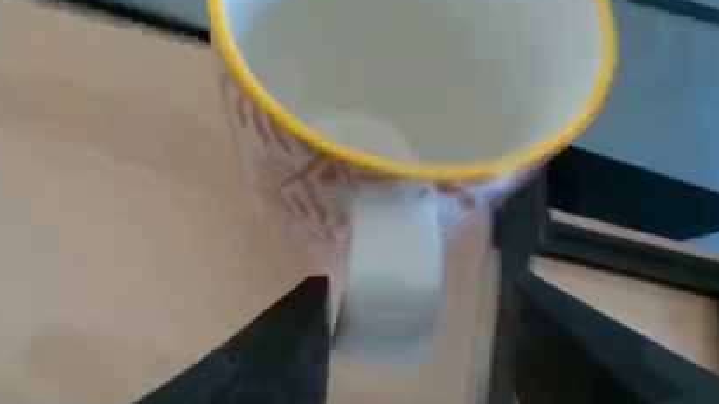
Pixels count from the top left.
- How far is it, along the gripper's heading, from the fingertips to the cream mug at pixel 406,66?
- Roughly 6.3 cm
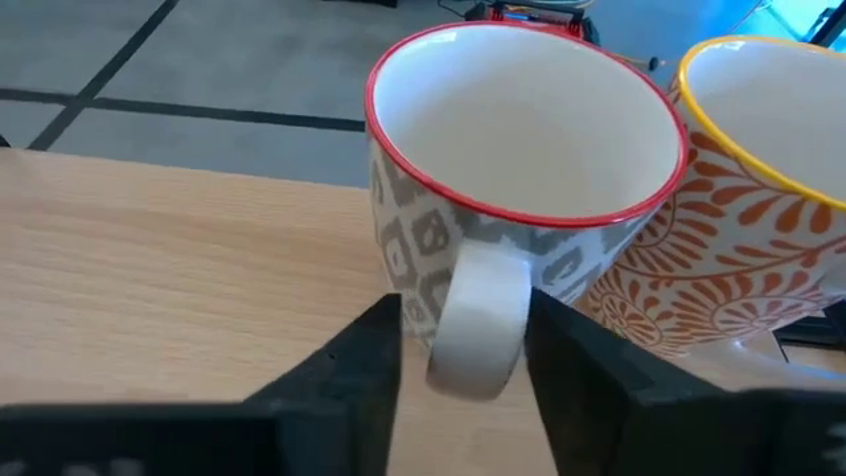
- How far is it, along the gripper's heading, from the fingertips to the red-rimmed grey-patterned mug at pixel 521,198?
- Roughly 4.4 cm
